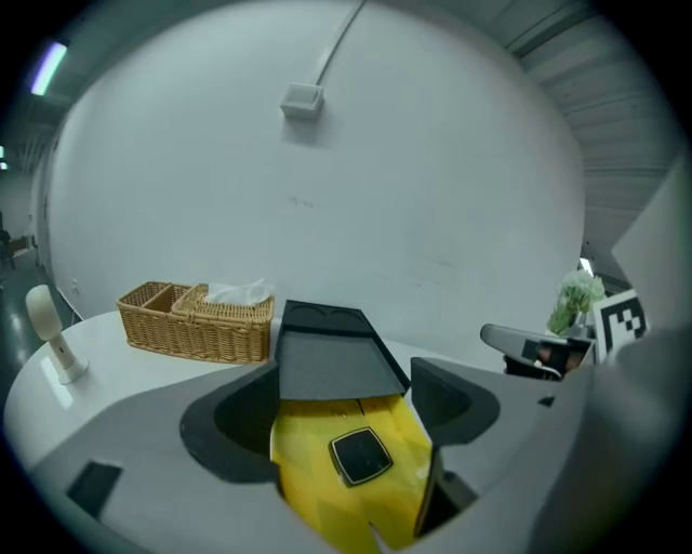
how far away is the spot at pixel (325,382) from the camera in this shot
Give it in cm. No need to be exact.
22 cm
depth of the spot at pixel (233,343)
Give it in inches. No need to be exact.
10 in
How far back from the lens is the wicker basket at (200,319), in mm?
211 mm
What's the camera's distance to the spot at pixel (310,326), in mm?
323 mm
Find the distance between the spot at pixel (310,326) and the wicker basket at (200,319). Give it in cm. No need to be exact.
20 cm
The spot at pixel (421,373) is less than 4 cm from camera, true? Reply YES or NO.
NO
